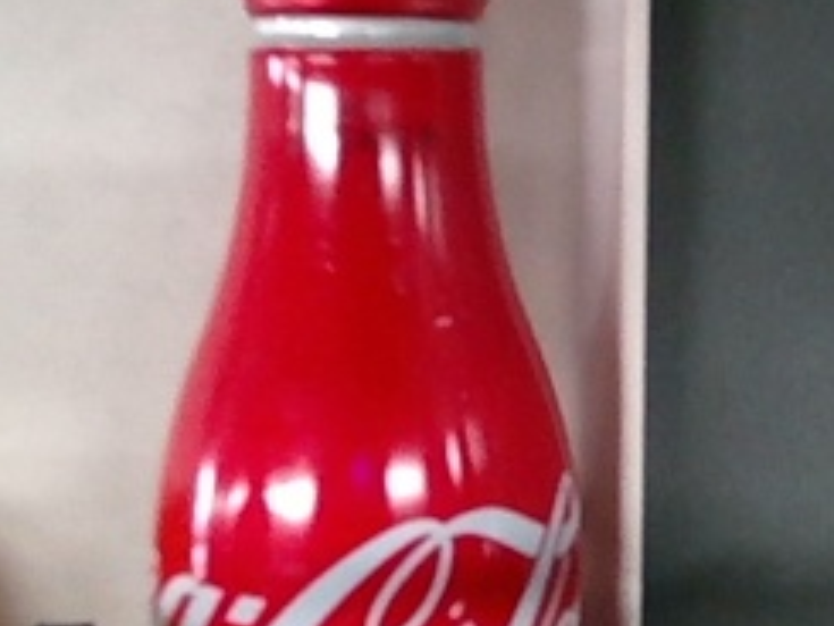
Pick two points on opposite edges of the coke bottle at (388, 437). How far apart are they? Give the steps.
Physical size ≈ 4.6 cm
Endpoints: (171, 437), (566, 437)
Size in pixels = 566 - 171 = 395 px
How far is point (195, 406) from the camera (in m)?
0.150
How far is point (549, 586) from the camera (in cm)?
15.3
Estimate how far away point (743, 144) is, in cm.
18.6
